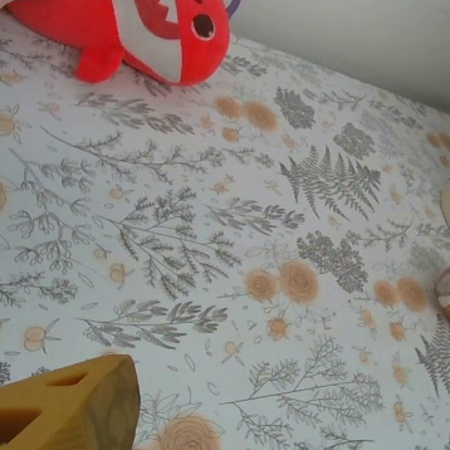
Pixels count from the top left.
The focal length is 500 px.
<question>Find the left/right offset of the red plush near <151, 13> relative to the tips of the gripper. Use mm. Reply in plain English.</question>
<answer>126 millimetres left, roughly.</answer>
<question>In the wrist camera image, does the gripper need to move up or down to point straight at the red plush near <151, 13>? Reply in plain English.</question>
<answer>Nudge it up.</answer>
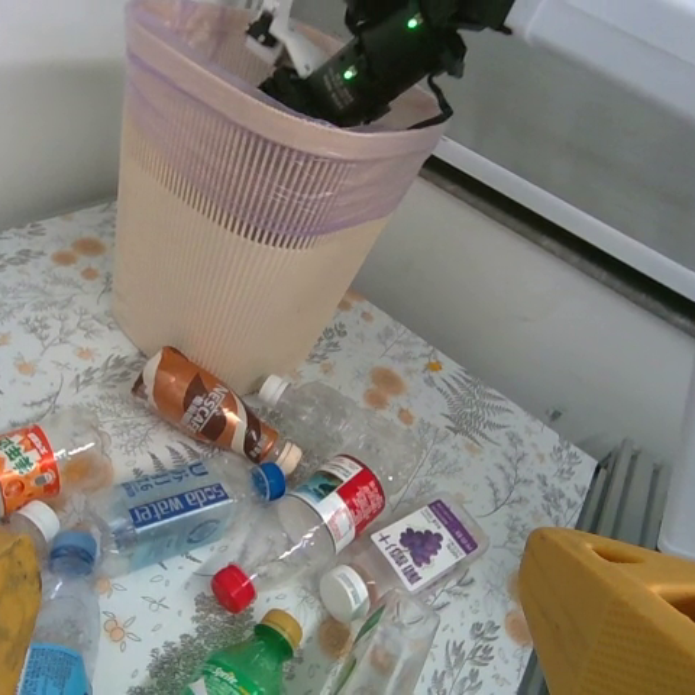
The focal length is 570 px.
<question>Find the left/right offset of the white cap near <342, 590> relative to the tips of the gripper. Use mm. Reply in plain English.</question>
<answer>52 millimetres right, roughly.</answer>
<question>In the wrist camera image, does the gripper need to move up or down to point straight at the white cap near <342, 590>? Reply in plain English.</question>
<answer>Nudge it down.</answer>
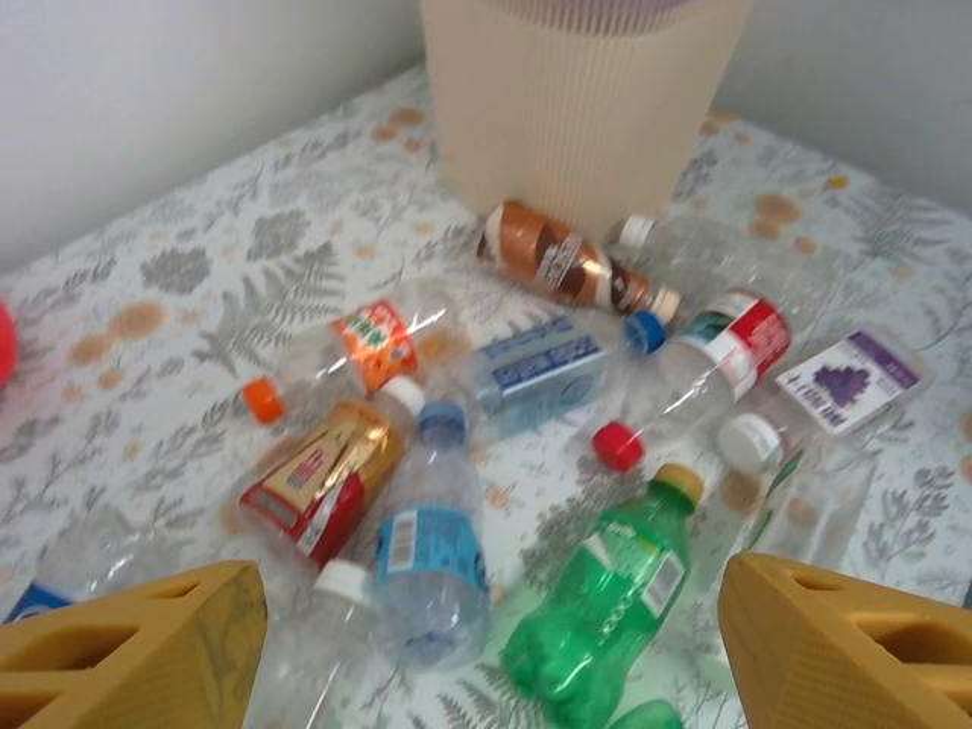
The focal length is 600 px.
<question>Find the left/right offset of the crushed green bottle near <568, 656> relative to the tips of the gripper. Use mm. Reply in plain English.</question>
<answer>41 millimetres right, roughly.</answer>
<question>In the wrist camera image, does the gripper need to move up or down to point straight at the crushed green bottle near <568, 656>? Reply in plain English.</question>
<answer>Nudge it down.</answer>
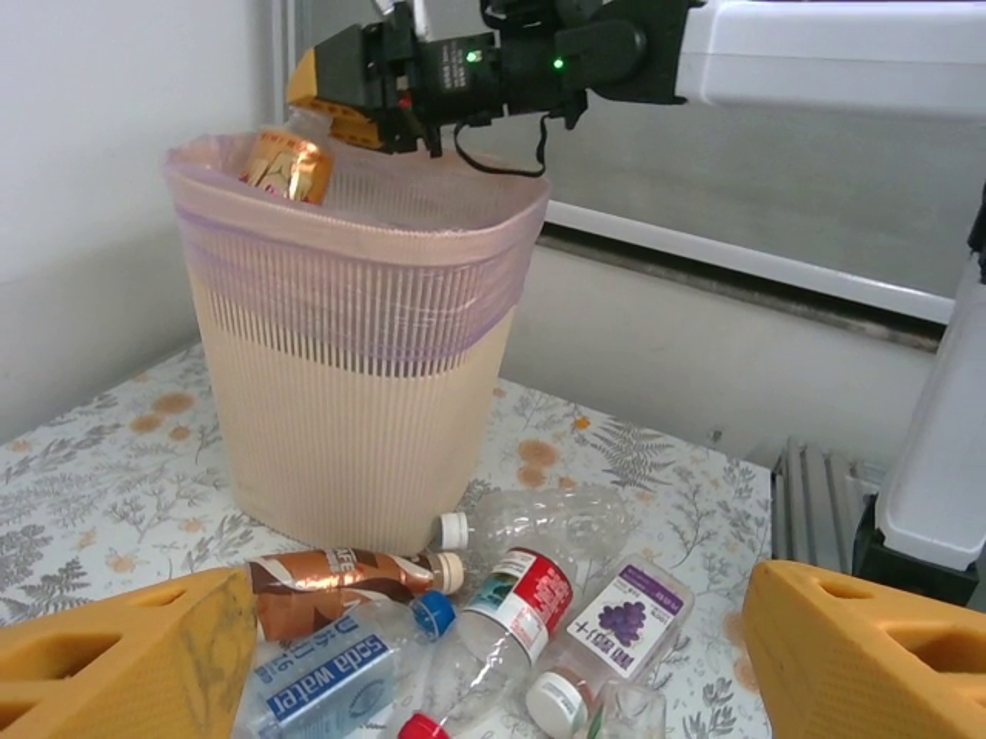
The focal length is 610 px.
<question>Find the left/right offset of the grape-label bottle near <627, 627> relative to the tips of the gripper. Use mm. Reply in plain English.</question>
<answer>100 millimetres right, roughly.</answer>
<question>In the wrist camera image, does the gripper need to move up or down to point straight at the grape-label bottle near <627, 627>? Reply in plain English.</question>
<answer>Nudge it down.</answer>
